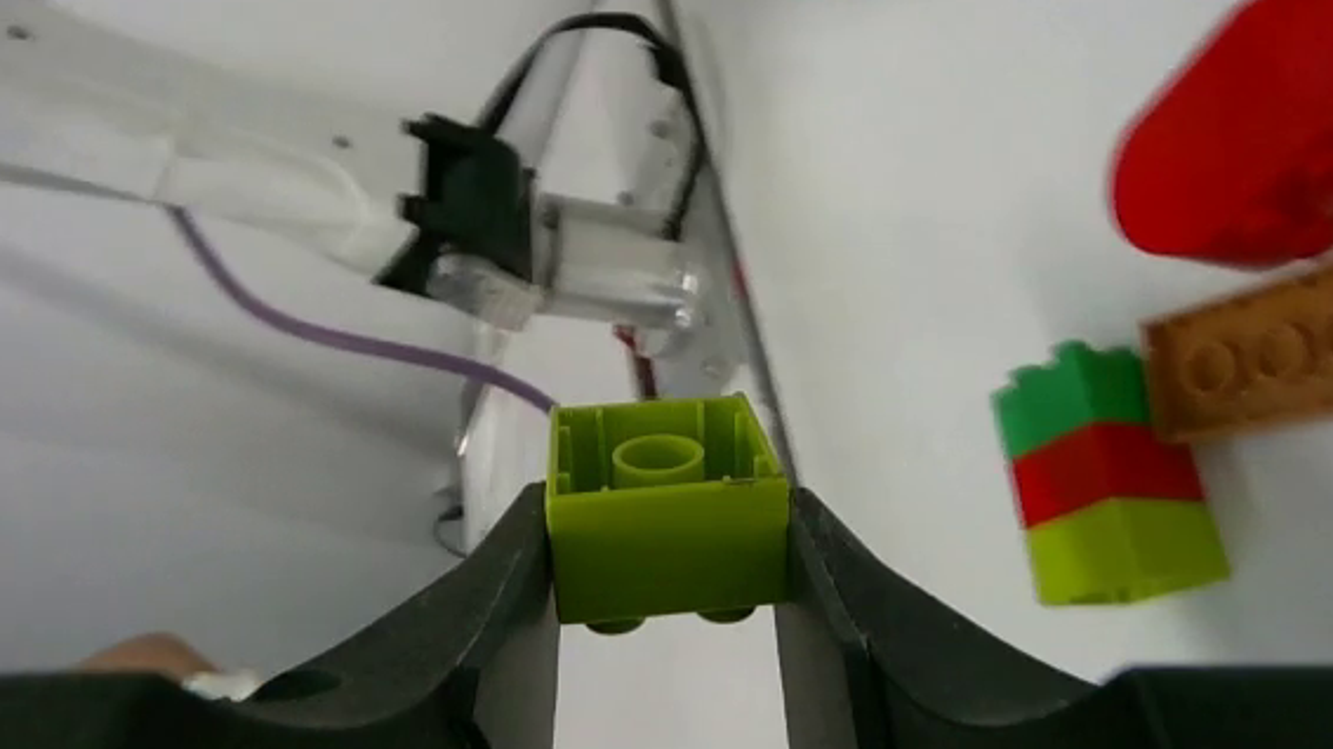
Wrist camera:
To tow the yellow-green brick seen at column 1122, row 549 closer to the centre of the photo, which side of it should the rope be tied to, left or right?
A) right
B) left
B
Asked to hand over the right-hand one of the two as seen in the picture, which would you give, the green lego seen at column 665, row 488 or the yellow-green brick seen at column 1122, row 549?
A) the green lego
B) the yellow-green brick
B
